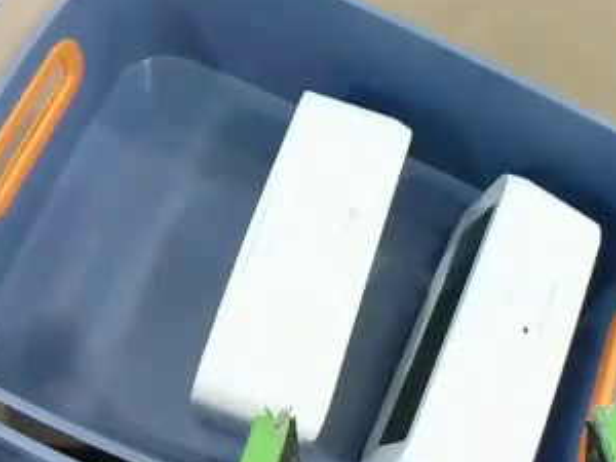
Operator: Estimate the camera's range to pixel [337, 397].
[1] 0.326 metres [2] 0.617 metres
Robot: [1] 0.326 metres
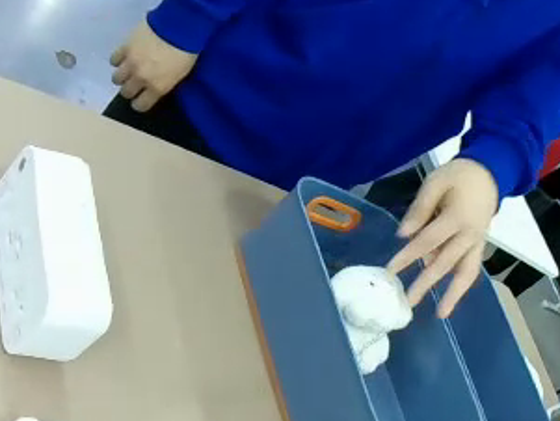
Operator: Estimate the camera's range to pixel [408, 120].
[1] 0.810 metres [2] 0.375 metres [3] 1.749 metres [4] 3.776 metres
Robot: [1] 0.810 metres
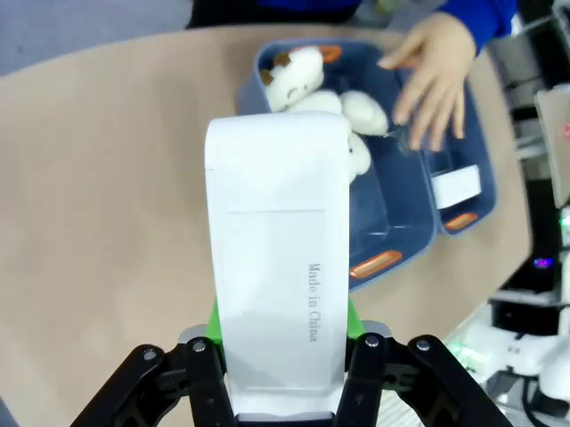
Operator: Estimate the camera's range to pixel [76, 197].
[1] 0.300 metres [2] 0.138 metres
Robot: [1] 0.300 metres
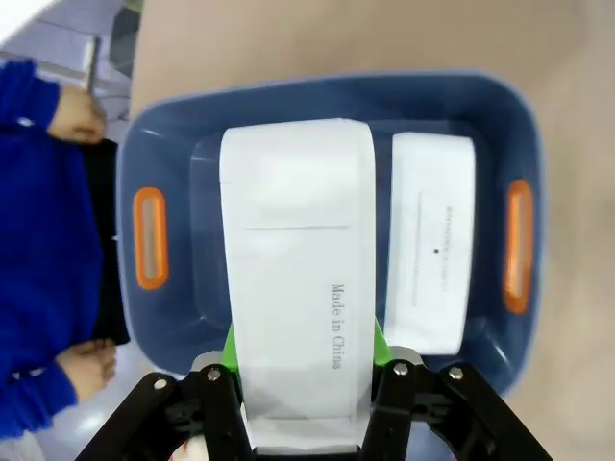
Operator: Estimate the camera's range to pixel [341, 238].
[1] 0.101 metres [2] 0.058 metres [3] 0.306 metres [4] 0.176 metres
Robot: [1] 0.101 metres
